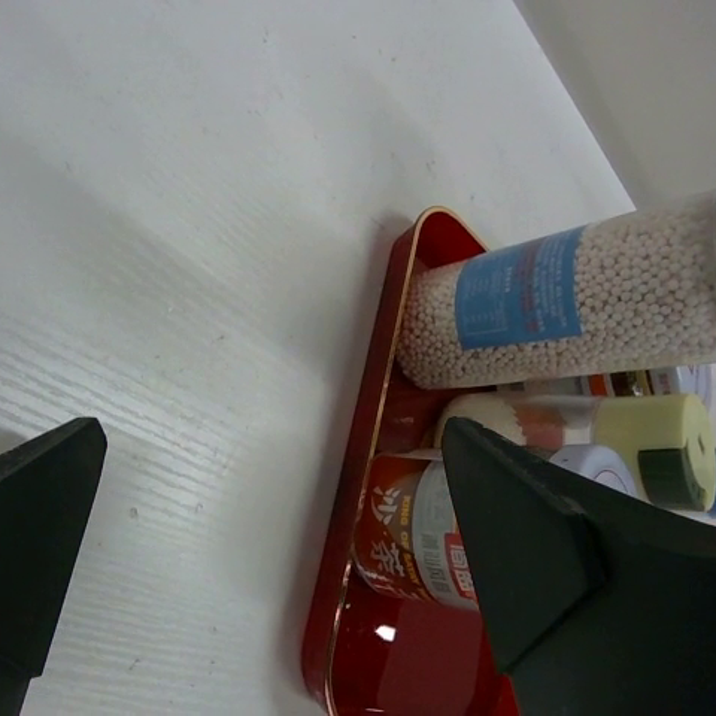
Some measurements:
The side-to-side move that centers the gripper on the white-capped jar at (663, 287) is 127 mm right.
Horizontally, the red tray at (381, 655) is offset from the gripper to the right.
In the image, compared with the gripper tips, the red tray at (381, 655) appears lower.
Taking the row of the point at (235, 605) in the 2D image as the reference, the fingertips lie above it.
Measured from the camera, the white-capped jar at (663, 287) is 188 mm away.
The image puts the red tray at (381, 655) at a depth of 247 mm.
